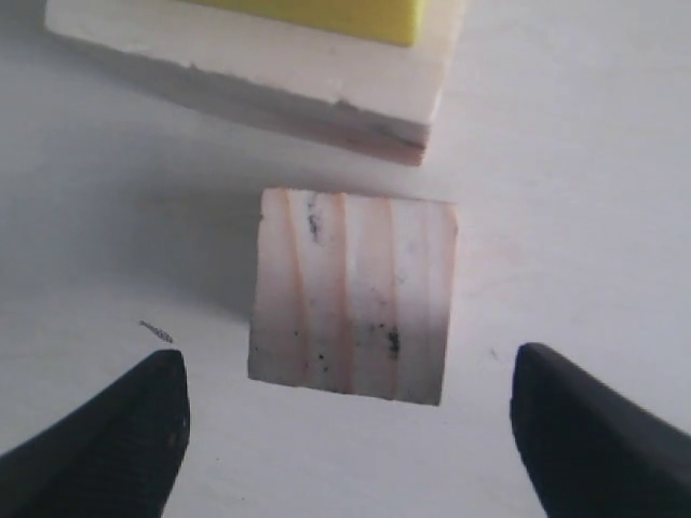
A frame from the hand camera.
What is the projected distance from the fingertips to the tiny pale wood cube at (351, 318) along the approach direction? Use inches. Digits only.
0.6
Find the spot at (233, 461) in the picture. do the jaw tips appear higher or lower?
Higher
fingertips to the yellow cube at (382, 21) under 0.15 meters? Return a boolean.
True
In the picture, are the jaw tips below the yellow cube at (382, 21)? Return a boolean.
True
